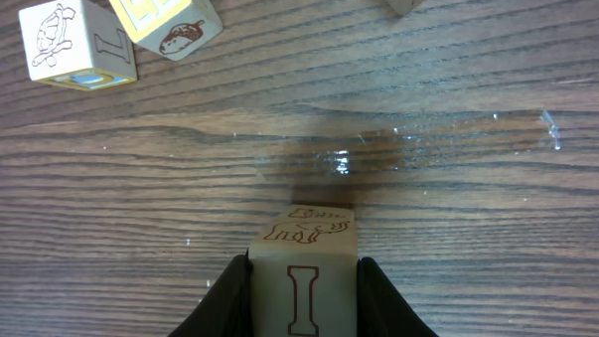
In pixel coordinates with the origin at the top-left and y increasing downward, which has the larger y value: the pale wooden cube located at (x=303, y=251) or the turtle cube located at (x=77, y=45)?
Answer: the pale wooden cube
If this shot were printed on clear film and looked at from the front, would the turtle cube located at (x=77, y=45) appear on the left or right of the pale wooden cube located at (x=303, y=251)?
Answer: left
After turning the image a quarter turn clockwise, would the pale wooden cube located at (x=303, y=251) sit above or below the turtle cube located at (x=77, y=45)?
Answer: below
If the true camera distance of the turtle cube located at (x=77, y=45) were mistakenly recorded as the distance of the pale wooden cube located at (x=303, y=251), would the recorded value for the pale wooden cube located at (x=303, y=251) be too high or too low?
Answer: too high
